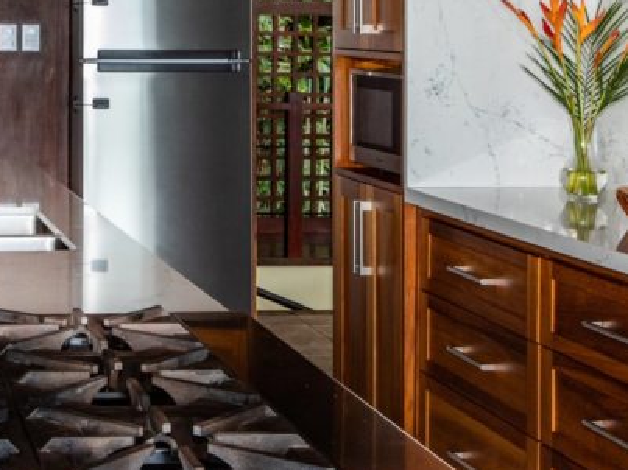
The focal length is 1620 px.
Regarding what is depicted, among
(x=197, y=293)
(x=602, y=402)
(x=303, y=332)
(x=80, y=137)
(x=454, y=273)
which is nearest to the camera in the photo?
(x=197, y=293)

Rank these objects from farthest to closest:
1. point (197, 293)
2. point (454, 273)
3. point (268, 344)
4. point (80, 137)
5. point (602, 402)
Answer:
point (80, 137)
point (454, 273)
point (602, 402)
point (197, 293)
point (268, 344)

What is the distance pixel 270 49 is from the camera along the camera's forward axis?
31.5 ft

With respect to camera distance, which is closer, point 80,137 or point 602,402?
point 602,402

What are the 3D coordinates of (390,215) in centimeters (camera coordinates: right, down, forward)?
(20, -5, 422)

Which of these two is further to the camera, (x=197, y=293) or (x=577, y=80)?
(x=577, y=80)

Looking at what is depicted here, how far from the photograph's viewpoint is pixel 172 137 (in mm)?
5946

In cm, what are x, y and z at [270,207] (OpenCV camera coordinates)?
(-26, -16, 965)

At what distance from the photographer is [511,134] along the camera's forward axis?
4.19 meters

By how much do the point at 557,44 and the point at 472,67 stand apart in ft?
0.71

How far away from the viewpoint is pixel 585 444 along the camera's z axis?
3.15m

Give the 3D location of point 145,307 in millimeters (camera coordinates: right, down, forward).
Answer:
(-223, 96, 2138)

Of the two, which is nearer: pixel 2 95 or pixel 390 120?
pixel 390 120

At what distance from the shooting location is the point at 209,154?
19.7 feet

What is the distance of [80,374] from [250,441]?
0.30 metres

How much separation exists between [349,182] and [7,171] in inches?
39.9

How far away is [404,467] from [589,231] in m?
2.04

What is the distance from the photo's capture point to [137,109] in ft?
19.3

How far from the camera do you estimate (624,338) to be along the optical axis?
2.96 metres

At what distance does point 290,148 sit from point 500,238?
5764mm

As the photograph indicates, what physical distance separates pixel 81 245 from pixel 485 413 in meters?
1.19

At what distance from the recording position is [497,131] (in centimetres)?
418

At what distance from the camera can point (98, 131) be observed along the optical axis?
585 centimetres
